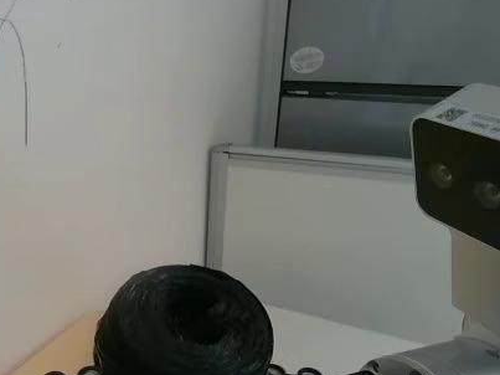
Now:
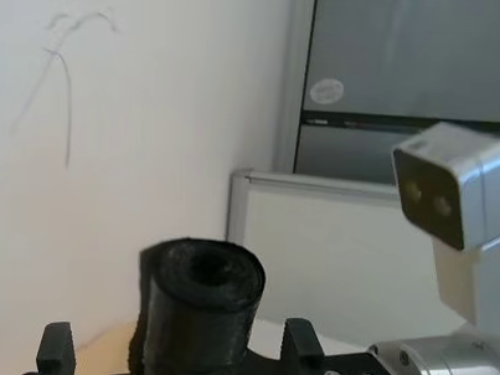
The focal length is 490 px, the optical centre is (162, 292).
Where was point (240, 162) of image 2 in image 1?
[217, 135]
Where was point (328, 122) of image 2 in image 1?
[309, 92]
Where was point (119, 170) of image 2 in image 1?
[86, 147]
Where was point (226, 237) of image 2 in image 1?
[206, 216]
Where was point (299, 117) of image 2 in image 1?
[279, 87]
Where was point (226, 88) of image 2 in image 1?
[200, 58]
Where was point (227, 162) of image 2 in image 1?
[204, 136]
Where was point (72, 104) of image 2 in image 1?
[28, 76]
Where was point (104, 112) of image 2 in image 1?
[65, 84]
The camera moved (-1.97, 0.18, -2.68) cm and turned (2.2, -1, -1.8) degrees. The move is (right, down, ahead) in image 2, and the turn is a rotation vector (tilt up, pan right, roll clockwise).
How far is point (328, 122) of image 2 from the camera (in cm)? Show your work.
In image 1: (309, 92)
Lens distortion: small
Without the rotation = (309, 92) rotated by (-2.2, 1, 1.8) degrees = (322, 117)
Disparity in x = 322 − 328 = -6 px, too small to triangulate
Estimated depth ≈ 94.9 cm
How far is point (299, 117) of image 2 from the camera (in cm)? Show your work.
In image 1: (279, 87)
Lens distortion: small
Without the rotation = (279, 87) rotated by (-2.2, 1, 1.8) degrees = (292, 112)
Disparity in x = 292 − 299 = -7 px, too small to triangulate
Estimated depth ≈ 96.4 cm
